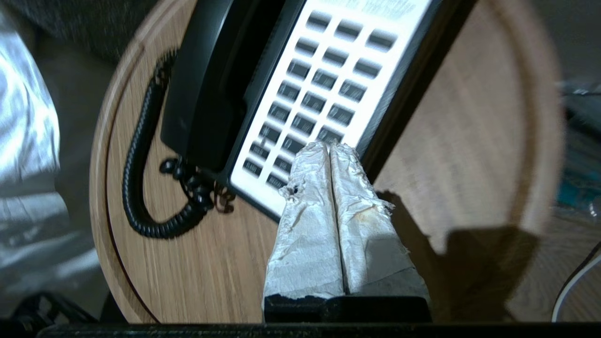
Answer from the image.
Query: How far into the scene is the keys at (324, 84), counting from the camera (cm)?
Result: approx. 18.4 centimeters
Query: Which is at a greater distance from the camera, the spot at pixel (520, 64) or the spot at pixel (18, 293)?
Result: the spot at pixel (18, 293)
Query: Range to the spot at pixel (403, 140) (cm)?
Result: approx. 20.4 centimeters
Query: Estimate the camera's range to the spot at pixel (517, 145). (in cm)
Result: approx. 17.6 centimeters
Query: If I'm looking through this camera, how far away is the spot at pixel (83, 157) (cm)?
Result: approx. 51.8 centimeters
